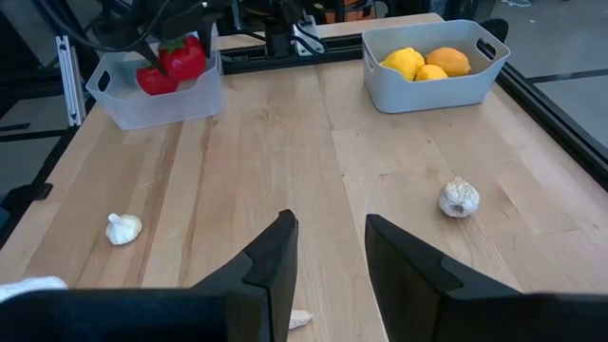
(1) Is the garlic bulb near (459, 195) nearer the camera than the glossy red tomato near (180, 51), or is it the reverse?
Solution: the garlic bulb
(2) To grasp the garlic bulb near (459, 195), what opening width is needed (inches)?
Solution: about 1.5in
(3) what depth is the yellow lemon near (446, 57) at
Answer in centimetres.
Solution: about 50.0cm
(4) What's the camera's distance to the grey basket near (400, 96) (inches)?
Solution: about 18.0in
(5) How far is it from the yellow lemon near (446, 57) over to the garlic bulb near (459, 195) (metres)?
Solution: about 0.280m
